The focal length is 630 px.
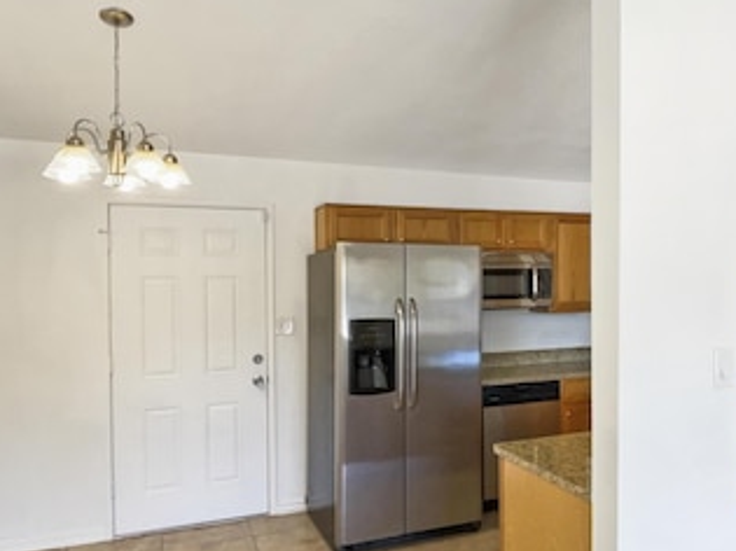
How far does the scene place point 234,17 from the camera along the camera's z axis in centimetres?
282

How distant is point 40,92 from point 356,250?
5.51ft

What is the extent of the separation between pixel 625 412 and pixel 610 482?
196mm

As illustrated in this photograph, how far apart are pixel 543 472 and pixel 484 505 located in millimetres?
2372

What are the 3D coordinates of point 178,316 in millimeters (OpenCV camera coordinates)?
(-1154, 284, 4210)

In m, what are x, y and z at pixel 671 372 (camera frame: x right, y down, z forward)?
(0.84, 0.27, 1.60)

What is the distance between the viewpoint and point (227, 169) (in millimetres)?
4304

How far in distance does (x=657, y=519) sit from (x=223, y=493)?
10.6ft

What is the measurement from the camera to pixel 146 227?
419cm

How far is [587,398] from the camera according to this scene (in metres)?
4.21

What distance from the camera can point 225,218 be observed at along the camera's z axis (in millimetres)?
4302

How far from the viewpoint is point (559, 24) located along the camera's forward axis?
280 cm

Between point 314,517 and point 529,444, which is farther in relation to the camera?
point 314,517

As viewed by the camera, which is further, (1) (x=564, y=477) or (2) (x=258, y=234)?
(2) (x=258, y=234)

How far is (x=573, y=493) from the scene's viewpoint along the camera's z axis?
1.77 meters

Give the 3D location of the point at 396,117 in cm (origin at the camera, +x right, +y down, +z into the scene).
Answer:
(19, -88, 369)

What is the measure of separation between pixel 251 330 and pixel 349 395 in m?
1.00

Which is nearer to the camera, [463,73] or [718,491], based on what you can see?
[718,491]

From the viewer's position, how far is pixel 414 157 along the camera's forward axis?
14.2ft

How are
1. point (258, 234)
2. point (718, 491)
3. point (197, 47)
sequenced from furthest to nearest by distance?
point (258, 234)
point (197, 47)
point (718, 491)

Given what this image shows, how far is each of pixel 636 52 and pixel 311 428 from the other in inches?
123

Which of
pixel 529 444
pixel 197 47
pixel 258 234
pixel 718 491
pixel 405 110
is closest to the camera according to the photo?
pixel 718 491

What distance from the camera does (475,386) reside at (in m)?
3.79
